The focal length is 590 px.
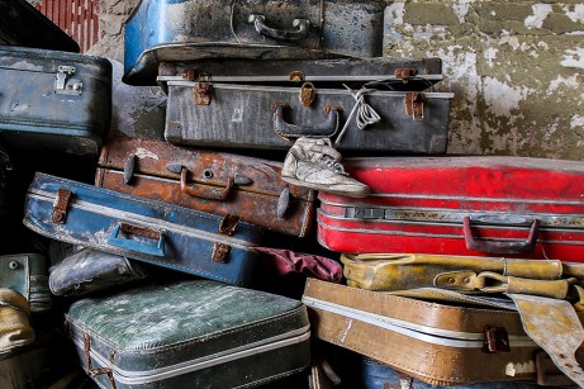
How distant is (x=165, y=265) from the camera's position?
1551mm

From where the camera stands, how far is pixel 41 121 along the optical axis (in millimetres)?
1595

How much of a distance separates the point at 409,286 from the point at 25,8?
143 cm

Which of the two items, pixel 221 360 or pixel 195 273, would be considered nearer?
pixel 221 360

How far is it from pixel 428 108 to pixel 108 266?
100 cm

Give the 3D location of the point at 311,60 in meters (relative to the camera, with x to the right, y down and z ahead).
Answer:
(0.04, -0.38, 1.78)

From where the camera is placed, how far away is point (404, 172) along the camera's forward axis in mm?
1572

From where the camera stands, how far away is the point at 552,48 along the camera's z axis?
98.0 inches

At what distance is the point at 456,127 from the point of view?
2.43 m

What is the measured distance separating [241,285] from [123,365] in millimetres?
447

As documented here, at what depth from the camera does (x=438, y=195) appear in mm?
1573

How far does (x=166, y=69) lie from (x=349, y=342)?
3.00 feet

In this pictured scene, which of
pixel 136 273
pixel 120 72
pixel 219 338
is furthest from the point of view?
pixel 120 72

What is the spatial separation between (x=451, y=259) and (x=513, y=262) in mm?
128

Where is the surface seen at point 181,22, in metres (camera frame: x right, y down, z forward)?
(-0.32, -0.48, 1.66)

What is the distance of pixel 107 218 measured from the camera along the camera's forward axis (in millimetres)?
1545

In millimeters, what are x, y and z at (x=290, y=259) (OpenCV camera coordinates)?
(-12, 183, 1660)

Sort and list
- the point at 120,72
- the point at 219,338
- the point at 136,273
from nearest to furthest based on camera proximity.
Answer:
the point at 219,338 → the point at 136,273 → the point at 120,72

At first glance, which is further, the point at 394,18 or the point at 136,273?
the point at 394,18

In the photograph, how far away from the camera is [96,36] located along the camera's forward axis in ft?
7.52

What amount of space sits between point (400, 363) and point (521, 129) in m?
1.35

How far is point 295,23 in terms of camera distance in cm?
174

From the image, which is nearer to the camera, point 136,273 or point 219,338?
point 219,338
